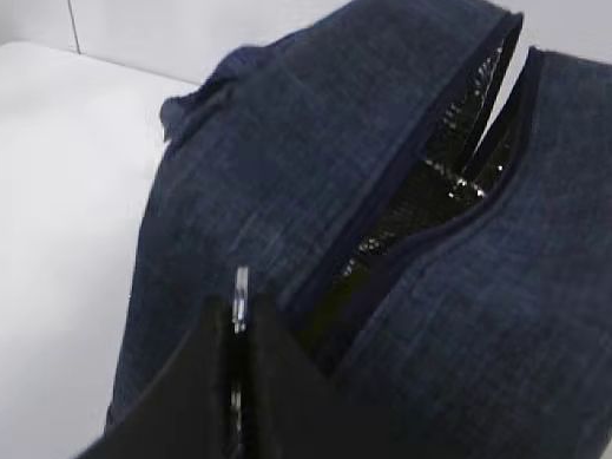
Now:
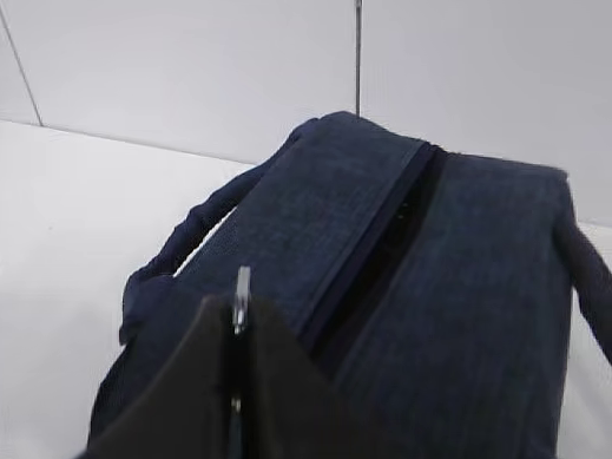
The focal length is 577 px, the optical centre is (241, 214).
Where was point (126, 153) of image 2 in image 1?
[160, 85]
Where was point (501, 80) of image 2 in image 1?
[553, 29]
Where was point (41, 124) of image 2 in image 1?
[79, 51]
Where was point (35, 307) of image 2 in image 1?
[58, 203]
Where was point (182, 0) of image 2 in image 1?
out of view
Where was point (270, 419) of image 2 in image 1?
on the gripper
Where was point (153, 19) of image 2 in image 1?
out of view
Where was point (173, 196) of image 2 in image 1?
hidden
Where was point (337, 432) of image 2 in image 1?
on the gripper
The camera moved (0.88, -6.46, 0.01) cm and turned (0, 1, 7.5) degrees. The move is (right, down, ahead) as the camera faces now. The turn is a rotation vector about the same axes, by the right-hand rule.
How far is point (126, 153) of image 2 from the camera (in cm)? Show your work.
Match in image 1: (160, 85)
Lens distortion: small
With the camera's turn undone = (160, 85) rotated by (0, -1, -7.5) degrees = (134, 97)
Parallax in y = 97 - 153 = -56 px
Pixels from centre = 97 - 214 = -117 px
Depth = (focal length * move down - pixels from centre * move ahead) / parallax = (577 * (-6.46) - (-117) * 0.01) / (-56) = (-3727.42 - (-1.17)) / (-56) = -3726.25 / (-56) = 66.5 cm
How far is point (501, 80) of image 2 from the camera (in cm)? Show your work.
Match in image 1: (553, 29)
Lens distortion: small
With the camera's turn undone = (553, 29) rotated by (0, -1, -7.5) degrees = (514, -8)
Parallax in y = -8 - 80 = -88 px
Pixels from centre = -8 - 214 = -222 px
Depth = (focal length * move down - pixels from centre * move ahead) / parallax = (577 * (-6.46) - (-222) * 0.01) / (-88) = (-3727.42 - (-2.22)) / (-88) = -3725.2 / (-88) = 42.3 cm
